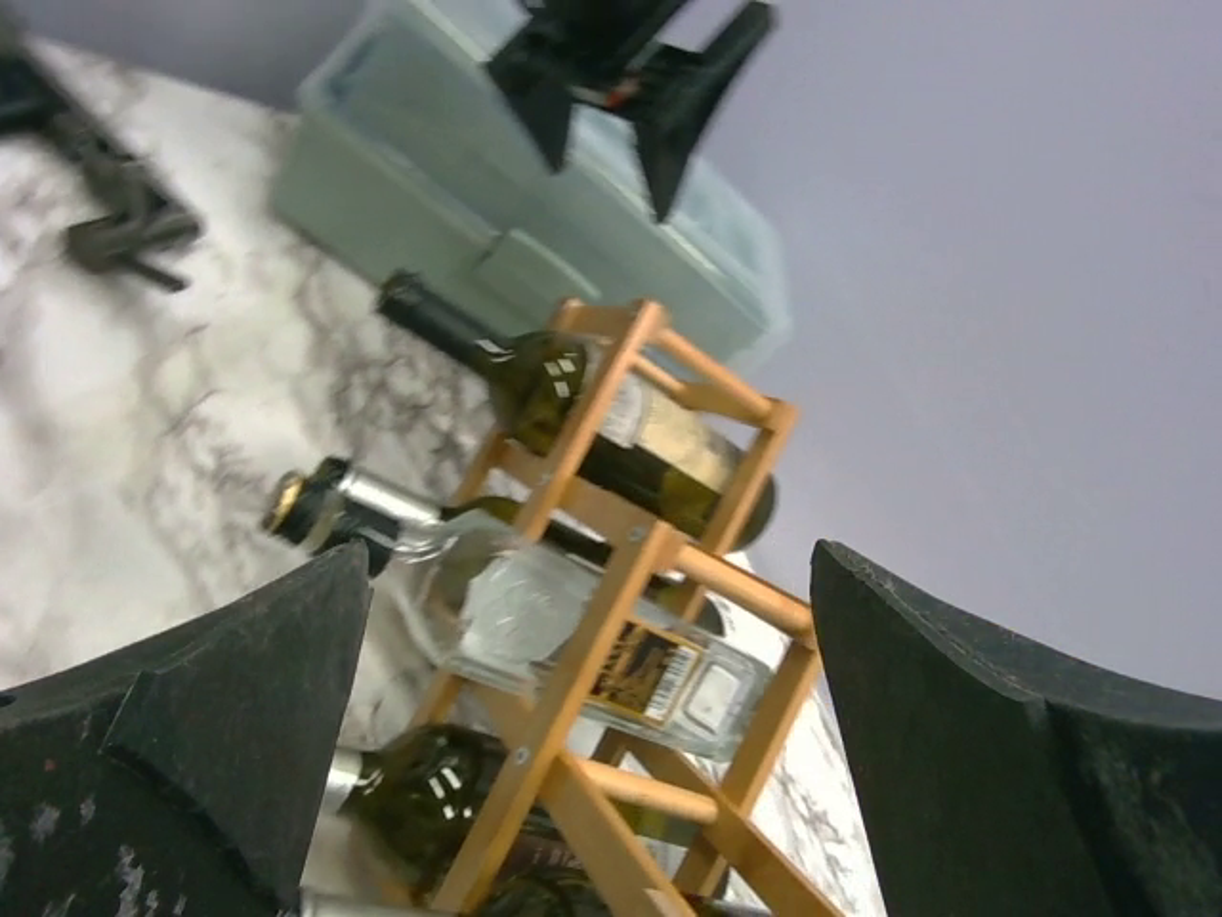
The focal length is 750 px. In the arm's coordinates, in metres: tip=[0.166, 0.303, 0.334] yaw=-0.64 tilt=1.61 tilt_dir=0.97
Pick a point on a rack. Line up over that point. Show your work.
Rack: pixel (575, 788)
Going straight down, the gripper lands at: (126, 888)
Error right in the picture ≈ 0.105 m
Error up in the picture ≈ 0.018 m
Picture right, in the arm's axes = (cos(yaw), sin(yaw)) = (cos(-0.64), sin(-0.64)) = (0.802, -0.597)
Picture up, in the arm's axes = (-sin(yaw), cos(yaw)) = (0.597, 0.802)
Move = error right * picture right + error up * picture up = 0.105 * (0.802, -0.597) + 0.018 * (0.597, 0.802) = (0.095, -0.048) m
Target = tip + move = (0.166, 0.303) + (0.095, -0.048) = (0.261, 0.255) m
Length of the move = sqrt(0.095^2 + (-0.048)^2) = 0.106 m
Already lined up (within 0.02 m)? 0.106 >= 0.02, so no
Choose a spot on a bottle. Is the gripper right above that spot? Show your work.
Bottle: pixel (655, 453)
Going straight down, the gripper lands at: (126, 888)
Error right in the picture ≈ 0.160 m
Error up in the picture ≈ 0.234 m
Picture right, in the arm's axes = (cos(yaw), sin(yaw)) = (cos(-0.64), sin(-0.64)) = (0.802, -0.597)
Picture up, in the arm's axes = (-sin(yaw), cos(yaw)) = (0.597, 0.802)
Move = error right * picture right + error up * picture up = 0.160 * (0.802, -0.597) + 0.234 * (0.597, 0.802) = (0.268, 0.092) m
Target = tip + move = (0.166, 0.303) + (0.268, 0.092) = (0.434, 0.395) m
Length of the move = sqrt(0.268^2 + 0.092^2) = 0.283 m
Lined up (within 0.02 m)? 0.283 >= 0.02, so no
